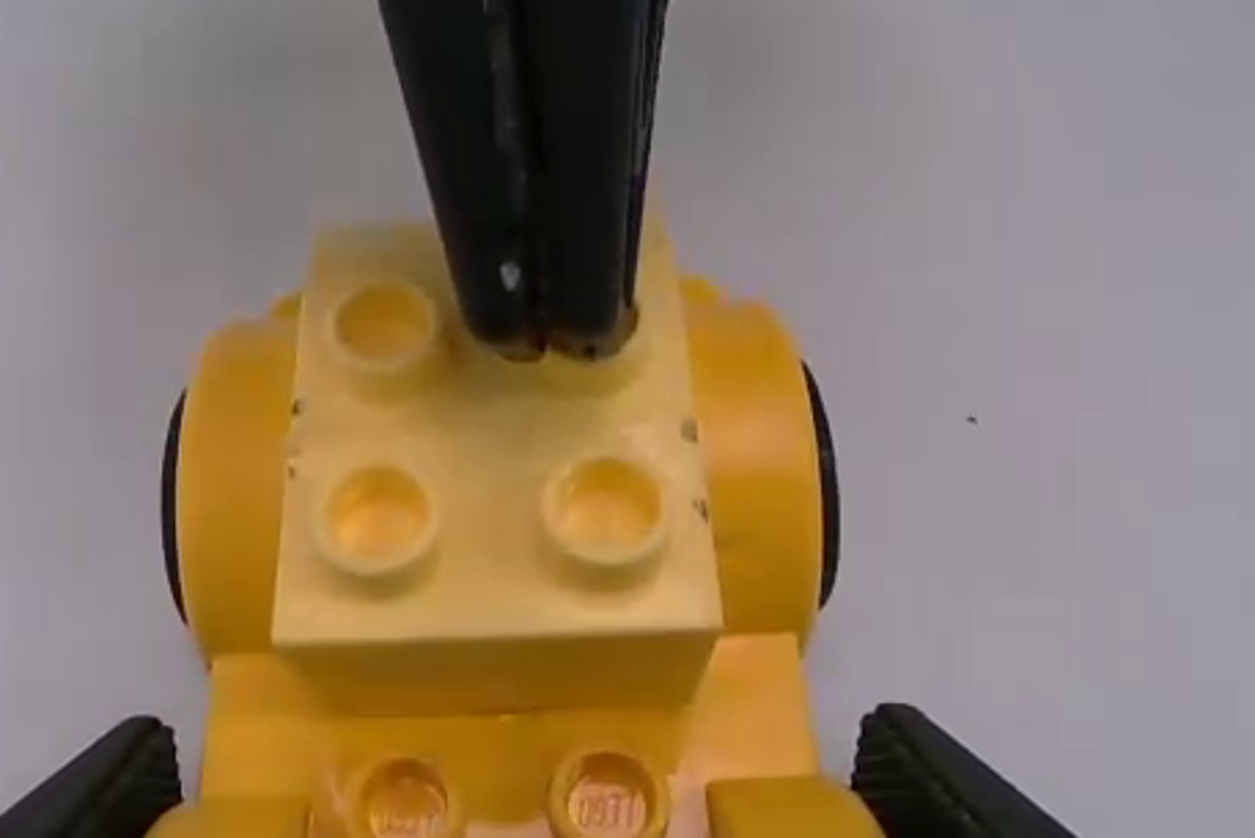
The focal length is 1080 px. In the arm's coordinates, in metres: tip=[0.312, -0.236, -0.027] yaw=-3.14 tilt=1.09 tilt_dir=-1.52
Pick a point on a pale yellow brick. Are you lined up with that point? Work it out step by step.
Pale yellow brick: pixel (506, 561)
Going straight down, the gripper lands at: (517, 773)
Gap right in the image ≈ 0.002 m
Gap up in the image ≈ 0.007 m
Image right, in the arm's axes = (cos(yaw), sin(yaw)) = (cos(-3.14), sin(-3.14)) = (-1.000, -0.002)
Image up, in the arm's axes = (-sin(yaw), cos(yaw)) = (0.002, -1.000)
Move = gap right × image right + gap up × image up = 0.002 × (-1.000, -0.002) + 0.007 × (0.002, -1.000) = (-0.002, -0.007) m
New position = tip + move = (0.312, -0.236) + (-0.002, -0.007) = (0.310, -0.243) m
Length of the move = √((-0.002)² + (-0.007)²) = 0.007 m
Lined up (within 0.02 m)? 0.007 < 0.02, so yes
